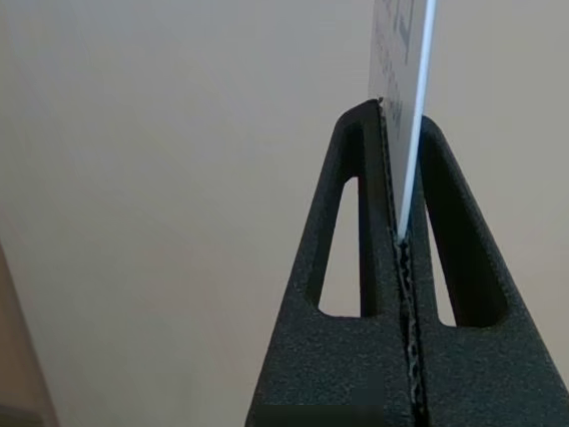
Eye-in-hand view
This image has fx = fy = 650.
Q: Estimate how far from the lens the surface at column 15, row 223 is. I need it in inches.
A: Somewhere near 28.1 inches.
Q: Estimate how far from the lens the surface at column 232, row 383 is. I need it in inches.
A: Somewhere near 32.7 inches.
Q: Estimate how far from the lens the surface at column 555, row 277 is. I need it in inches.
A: Somewhere near 25.0 inches.
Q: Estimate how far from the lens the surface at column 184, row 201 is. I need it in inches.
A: Somewhere near 25.7 inches.
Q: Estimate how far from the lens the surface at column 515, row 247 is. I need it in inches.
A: Somewhere near 24.3 inches.
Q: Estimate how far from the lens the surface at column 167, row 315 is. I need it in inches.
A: Somewhere near 30.2 inches.
